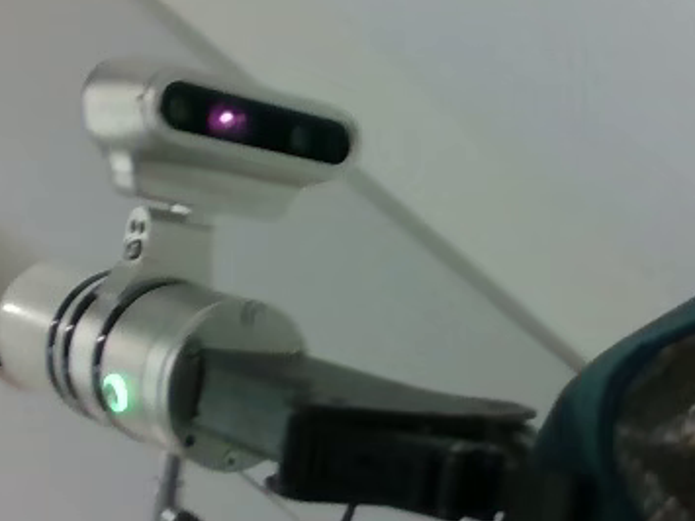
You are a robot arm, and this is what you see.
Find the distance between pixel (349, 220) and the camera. 146.2cm
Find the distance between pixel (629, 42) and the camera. 79.2cm
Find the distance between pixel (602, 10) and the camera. 78.3cm
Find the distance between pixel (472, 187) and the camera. 121.0cm
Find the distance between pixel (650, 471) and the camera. 26.1cm
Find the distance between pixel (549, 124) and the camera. 97.5cm
